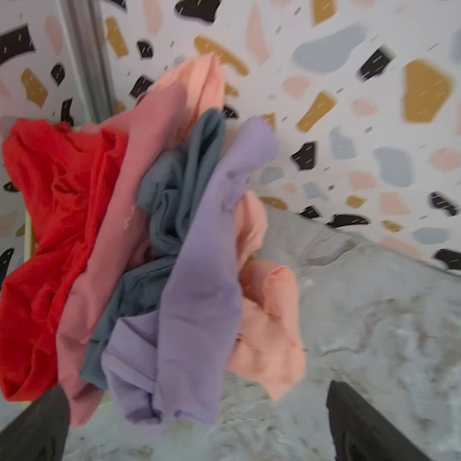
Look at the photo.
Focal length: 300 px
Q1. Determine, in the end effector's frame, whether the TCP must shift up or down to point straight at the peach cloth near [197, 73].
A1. In the tool frame, the vertical direction toward the peach cloth near [197, 73] is up.

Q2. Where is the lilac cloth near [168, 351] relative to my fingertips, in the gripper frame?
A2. It's 1.8 cm to the left, 5.7 cm down and 7.6 cm forward in the gripper's frame.

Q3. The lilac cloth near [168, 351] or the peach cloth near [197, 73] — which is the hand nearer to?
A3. The lilac cloth sits closer.

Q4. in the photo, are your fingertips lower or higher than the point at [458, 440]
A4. The fingertips are higher in the photo.

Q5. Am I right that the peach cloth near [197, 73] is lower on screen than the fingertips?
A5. No.

